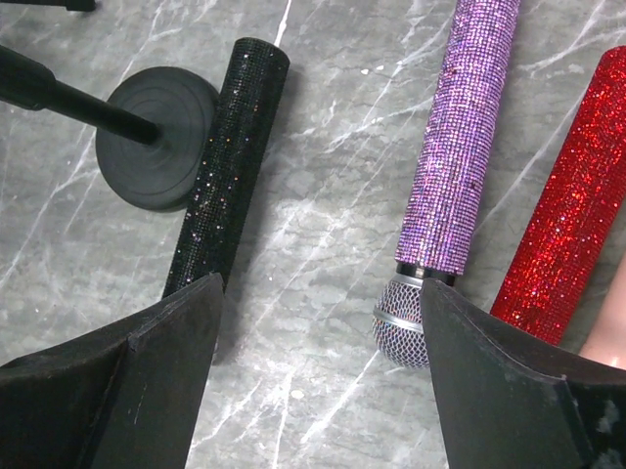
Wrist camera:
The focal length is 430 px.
**Question:** What's the approach distance from the fingertips to the glittery purple microphone, in centimeters?
**Answer:** 7.9 cm

**Question:** Tell me the sideways distance I'd have to cover to line up with the glittery purple microphone. I need it in centimeters.
**Answer:** 6.4 cm to the right

